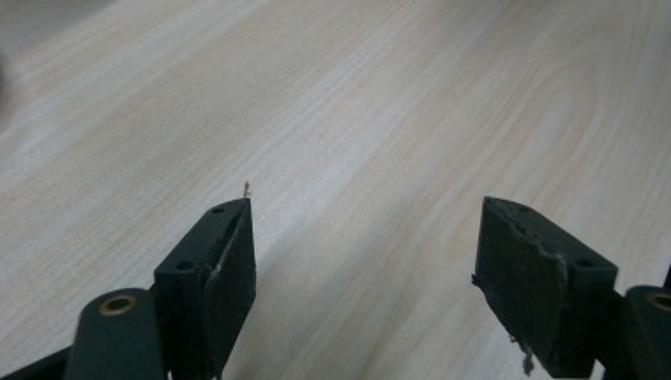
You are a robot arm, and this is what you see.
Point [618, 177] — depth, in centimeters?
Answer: 15.2 cm.
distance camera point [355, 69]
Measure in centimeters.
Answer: 15.9 cm.
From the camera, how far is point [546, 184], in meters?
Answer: 0.146 m.
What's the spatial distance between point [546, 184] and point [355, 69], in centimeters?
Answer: 8.8 cm.
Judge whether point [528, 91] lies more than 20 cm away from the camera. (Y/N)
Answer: N.
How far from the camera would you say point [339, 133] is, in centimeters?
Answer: 14.4 cm.
